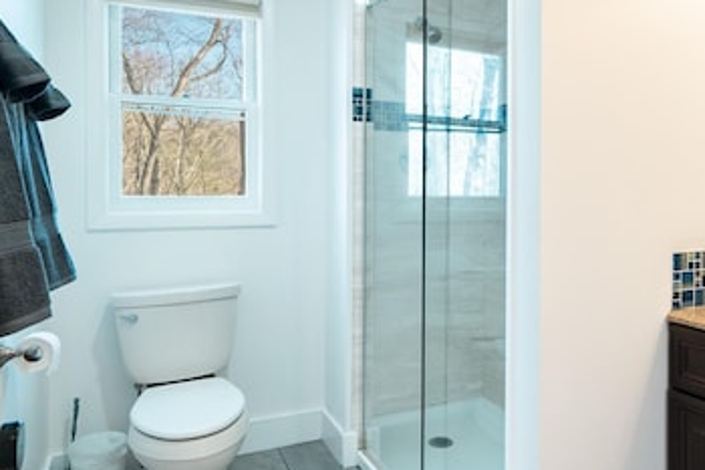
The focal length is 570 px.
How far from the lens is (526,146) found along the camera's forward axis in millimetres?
1308

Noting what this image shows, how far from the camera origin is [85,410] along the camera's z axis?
8.47 feet

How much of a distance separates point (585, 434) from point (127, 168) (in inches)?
83.5

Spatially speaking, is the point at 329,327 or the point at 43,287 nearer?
the point at 43,287

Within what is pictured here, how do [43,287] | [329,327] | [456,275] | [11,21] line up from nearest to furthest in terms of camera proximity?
1. [43,287]
2. [11,21]
3. [456,275]
4. [329,327]

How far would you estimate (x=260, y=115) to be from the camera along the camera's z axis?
106 inches

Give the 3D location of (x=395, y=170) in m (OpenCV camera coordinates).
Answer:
(0.19, -0.27, 2.34)

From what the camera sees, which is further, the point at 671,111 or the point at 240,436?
the point at 240,436

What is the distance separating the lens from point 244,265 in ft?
8.84

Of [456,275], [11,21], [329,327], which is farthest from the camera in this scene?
[329,327]

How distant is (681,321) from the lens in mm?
1416

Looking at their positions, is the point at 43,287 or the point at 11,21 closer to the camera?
the point at 43,287

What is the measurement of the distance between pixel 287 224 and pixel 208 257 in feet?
1.21

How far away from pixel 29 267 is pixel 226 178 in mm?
1600

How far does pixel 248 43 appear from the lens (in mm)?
2707

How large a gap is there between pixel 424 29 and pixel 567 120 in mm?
1024

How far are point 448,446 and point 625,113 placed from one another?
1406mm

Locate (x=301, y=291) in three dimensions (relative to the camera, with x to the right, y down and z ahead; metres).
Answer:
(-0.22, 0.26, 2.81)

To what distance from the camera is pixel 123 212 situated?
2.57m

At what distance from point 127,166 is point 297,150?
72 cm

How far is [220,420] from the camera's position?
1991 mm

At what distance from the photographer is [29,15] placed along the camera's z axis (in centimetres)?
202

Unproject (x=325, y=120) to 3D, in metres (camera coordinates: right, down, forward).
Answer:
(-0.12, -0.56, 2.73)
